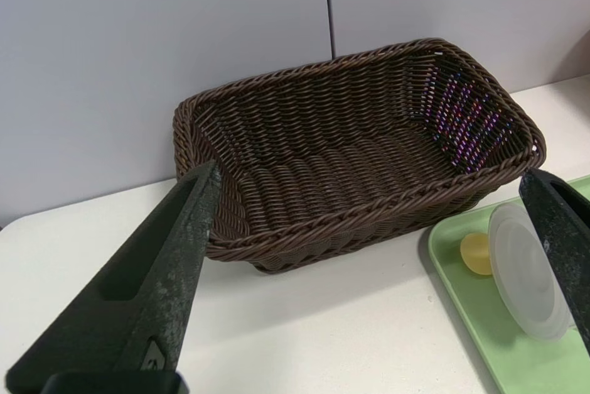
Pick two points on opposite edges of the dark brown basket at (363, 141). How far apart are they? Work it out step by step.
Actual span ≈ 18.9 cm
Edges: (332, 60), (384, 239)
Apparent span = √((384 − 332)² + (239 − 60)²) = 186 px
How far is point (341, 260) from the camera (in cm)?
38.8
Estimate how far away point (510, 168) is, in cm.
31.8
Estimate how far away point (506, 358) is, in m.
0.315
